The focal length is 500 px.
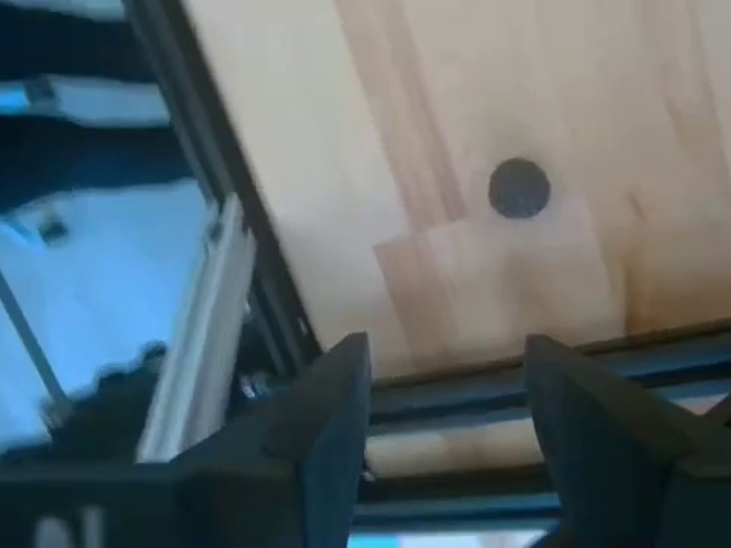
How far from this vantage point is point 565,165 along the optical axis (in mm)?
180

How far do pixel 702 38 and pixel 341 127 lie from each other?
0.448ft

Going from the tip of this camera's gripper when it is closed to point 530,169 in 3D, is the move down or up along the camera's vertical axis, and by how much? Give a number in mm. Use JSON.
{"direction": "up", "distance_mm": 58}

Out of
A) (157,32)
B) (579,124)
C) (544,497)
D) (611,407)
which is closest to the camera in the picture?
(611,407)

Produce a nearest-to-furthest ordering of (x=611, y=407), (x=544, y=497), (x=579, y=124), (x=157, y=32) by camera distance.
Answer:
(x=611, y=407), (x=579, y=124), (x=544, y=497), (x=157, y=32)

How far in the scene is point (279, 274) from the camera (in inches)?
9.56

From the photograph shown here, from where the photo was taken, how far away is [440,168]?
0.658 ft

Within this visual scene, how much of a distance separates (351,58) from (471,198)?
0.076 meters

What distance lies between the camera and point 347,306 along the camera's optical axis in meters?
0.239

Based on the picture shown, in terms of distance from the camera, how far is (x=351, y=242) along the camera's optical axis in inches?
8.98

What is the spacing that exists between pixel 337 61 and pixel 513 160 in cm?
8.4

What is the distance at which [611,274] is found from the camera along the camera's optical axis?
0.184 meters

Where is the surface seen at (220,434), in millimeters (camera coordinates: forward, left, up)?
(64, 18, -20)

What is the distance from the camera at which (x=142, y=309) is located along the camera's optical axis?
42.30 inches

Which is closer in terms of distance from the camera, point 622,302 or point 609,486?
point 609,486

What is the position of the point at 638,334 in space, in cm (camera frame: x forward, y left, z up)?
(18.5, -10.8, -2.4)

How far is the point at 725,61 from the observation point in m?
0.150

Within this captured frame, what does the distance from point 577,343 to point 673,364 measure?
0.037 m

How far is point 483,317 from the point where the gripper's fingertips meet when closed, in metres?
0.107

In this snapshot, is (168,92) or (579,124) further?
(168,92)

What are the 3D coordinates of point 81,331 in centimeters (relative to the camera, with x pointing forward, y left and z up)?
(116.5, 63.2, -12.8)

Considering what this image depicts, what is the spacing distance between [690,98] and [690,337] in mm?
84

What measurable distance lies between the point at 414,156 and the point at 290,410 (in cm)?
15.4

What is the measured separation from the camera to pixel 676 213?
0.168 m

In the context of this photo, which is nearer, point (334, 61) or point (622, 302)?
point (622, 302)

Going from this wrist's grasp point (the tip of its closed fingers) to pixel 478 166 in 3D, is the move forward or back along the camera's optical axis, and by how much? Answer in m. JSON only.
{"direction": "forward", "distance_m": 0.086}

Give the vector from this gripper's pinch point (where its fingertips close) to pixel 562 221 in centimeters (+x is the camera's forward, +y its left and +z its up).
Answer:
(7.9, -5.6, 3.9)
